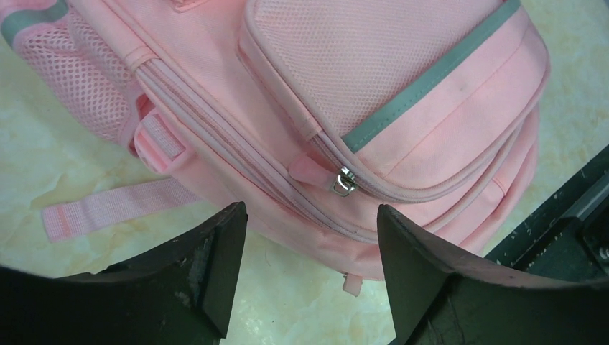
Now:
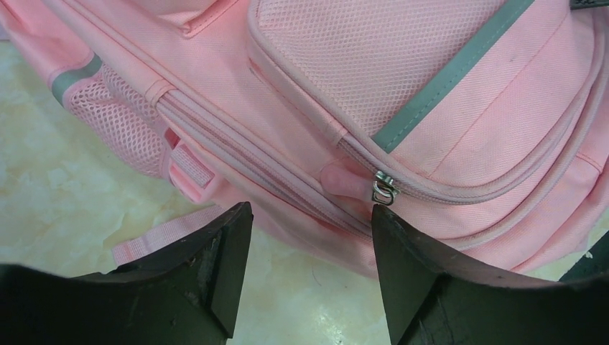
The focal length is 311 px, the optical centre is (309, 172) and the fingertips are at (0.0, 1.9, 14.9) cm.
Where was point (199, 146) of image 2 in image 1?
[175, 119]
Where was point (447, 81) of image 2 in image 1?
[408, 100]
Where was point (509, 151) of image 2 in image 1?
[450, 163]
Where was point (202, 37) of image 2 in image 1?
[193, 14]
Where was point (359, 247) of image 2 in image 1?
[312, 231]
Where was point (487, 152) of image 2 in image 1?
[432, 162]
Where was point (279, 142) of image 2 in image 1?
[253, 128]
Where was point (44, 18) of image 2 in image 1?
out of view
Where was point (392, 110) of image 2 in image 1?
[359, 118]
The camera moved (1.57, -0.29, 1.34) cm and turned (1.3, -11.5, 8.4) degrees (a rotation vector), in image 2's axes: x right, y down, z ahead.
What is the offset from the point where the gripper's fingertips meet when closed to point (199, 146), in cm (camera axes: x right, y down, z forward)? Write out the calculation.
Same point in image 1: (175, 119)
Lens distortion: small
Corrected for the turn = (175, 119) rotated by (-1.3, 11.5, -8.4) degrees = (239, 144)
Disparity in x = 239 - 199 = 40 px
Pixels from centre = 239 - 309 = -70 px
Depth = (focal length * move right - pixels from centre * move ahead) / disparity = (311 * 1.57 - (-70) * 1.34) / 40 = (488.27 - (-93.8)) / 40 = 582.07 / 40 = 14.6 cm
Right of the camera = (x - centre x) * depth / focal length = (199 - 309) * 14.6 / 311 = -5.2 cm
Down from the camera = (y - centre y) * depth / focal length = (146 - 172) * 14.6 / 311 = -1.2 cm
From the fingertips = (right, down, depth) - fingertips = (-5.2, -1.2, 14.6) - (0.0, 1.9, 14.9) = (-5.2, -3.1, -0.3) cm
Between the fingers? no
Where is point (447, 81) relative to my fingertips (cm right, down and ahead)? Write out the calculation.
Same point in image 1: (408, 100)
Lens distortion: small
Corrected for the turn = (408, 100) rotated by (-1.3, 11.5, -8.4) degrees = (469, 82)
Disparity in x = 469 - 447 = 22 px
Pixels from centre = 469 - 309 = 160 px
Depth = (focal length * move right - pixels from centre * move ahead) / disparity = (311 * 1.57 - 160 * 1.34) / 22 = (488.27 - 214.4) / 22 = 273.87 / 22 = 12.4 cm
Right of the camera = (x - centre x) * depth / focal length = (447 - 309) * 12.4 / 311 = 5.5 cm
Down from the camera = (y - centre y) * depth / focal length = (81 - 172) * 12.4 / 311 = -3.6 cm
From the fingertips = (right, down, depth) - fingertips = (5.5, -3.6, 12.4) - (0.0, 1.9, 14.9) = (5.5, -5.5, -2.5) cm
Between the fingers? no
